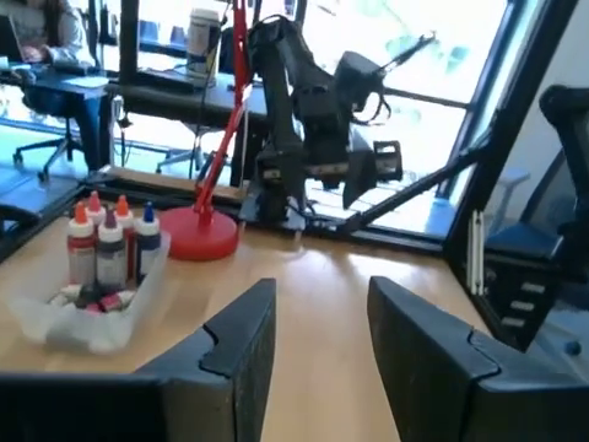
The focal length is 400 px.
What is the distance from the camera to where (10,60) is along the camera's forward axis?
213.7 cm

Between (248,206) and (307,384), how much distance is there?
43.4 cm

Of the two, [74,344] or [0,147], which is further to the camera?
[0,147]

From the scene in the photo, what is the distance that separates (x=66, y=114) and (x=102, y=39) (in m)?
0.940

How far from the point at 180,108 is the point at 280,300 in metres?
0.712

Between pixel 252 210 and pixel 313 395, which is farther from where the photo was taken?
pixel 252 210

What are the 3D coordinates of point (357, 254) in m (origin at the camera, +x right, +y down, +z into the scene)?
(0.117, 0.063, 0.748)

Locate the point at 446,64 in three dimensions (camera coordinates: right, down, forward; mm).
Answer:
(1344, -1393, 3600)

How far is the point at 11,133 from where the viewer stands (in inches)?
149.37

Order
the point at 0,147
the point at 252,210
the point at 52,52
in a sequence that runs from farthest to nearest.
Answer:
the point at 0,147 > the point at 52,52 > the point at 252,210

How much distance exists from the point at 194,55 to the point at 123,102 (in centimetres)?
45.8

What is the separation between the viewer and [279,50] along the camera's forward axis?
672mm

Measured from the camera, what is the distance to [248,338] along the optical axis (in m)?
0.070

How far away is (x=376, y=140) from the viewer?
0.492 m

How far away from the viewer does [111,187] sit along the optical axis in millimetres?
801

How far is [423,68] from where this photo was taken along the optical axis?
11.771 ft

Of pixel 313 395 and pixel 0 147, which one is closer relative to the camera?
pixel 313 395

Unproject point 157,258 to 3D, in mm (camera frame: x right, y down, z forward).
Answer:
(-178, 49, 507)

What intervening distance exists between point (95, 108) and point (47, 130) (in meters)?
1.433

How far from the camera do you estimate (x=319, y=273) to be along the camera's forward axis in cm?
66.3

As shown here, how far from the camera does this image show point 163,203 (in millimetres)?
773

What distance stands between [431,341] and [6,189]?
3528 mm

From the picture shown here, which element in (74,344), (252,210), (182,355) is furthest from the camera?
(252,210)
